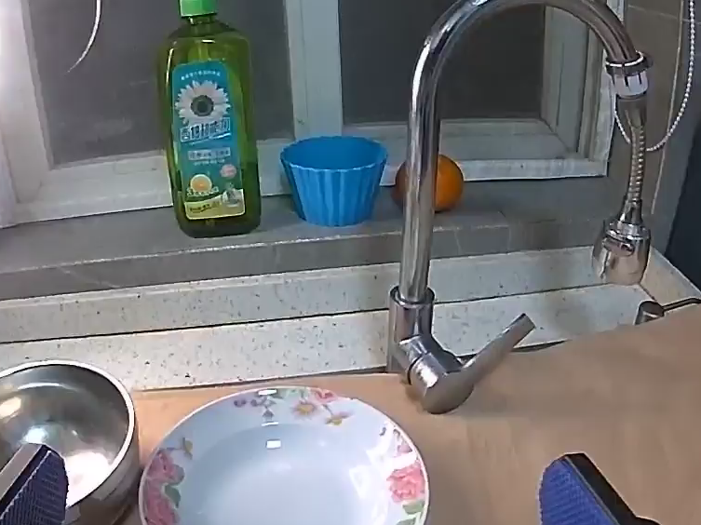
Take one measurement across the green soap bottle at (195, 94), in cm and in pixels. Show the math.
True size ≈ 8.4 cm
Edges: (160, 97), (249, 90)
Size in the image = √((249 − 160)² + (97 − 90)²) = 89 px
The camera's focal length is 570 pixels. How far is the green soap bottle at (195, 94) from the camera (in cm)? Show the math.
Distance = focal length × true size ÷ size in the image = 570 × 8.4 ÷ 89 = 53.8 cm
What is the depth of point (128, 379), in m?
0.540
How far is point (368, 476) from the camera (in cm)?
36.3
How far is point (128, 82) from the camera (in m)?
0.610
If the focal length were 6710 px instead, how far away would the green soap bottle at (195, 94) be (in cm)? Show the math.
Distance = focal length × true size ÷ size in the image = 6710 × 8.4 ÷ 89 = 633.3 cm
